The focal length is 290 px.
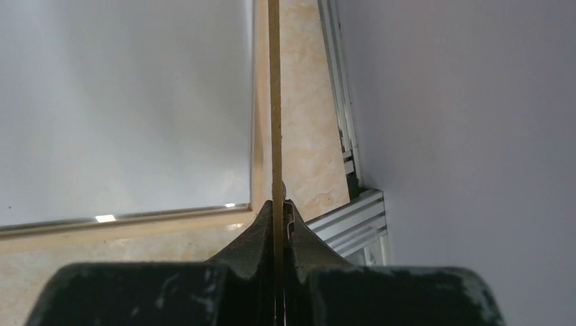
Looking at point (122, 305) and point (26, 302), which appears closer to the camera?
point (122, 305)

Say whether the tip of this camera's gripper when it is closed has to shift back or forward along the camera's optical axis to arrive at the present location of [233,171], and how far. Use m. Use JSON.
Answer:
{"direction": "forward", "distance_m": 0.269}

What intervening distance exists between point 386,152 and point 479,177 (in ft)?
0.518

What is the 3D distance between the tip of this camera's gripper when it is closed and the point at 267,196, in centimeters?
30.0

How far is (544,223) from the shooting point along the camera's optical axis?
0.325 meters

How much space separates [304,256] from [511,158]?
1.181 feet

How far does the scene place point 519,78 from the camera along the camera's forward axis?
0.302 meters

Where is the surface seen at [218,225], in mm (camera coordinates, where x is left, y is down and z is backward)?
(99, 86, -418)

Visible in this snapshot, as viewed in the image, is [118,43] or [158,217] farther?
[158,217]

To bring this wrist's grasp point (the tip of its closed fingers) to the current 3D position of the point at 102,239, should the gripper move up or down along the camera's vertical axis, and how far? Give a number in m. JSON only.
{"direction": "down", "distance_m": 0.070}

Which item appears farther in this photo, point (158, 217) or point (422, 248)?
point (422, 248)

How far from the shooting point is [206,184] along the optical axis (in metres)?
0.403

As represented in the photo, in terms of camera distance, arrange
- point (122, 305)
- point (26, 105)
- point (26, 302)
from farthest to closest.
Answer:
point (26, 302), point (26, 105), point (122, 305)

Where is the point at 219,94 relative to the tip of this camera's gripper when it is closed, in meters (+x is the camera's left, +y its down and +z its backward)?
(0.088, -0.115, -0.243)

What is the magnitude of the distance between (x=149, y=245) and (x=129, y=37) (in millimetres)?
257

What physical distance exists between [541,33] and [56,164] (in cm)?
51.4

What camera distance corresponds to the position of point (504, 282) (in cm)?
39.2

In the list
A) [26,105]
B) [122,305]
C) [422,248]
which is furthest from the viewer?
[422,248]

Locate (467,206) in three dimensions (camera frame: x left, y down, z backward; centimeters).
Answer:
(-25.0, 5.8, -40.5)

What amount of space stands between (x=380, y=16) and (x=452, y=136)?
20.0 cm

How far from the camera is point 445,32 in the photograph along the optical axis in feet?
1.152

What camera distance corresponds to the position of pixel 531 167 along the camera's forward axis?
0.319m

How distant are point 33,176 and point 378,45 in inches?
18.75

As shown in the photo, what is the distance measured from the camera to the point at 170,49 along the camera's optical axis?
357 mm

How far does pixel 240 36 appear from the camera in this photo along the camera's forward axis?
0.393 m

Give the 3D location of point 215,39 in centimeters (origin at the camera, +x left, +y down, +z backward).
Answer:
(9.4, -16.3, -37.9)

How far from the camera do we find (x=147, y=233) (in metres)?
0.376
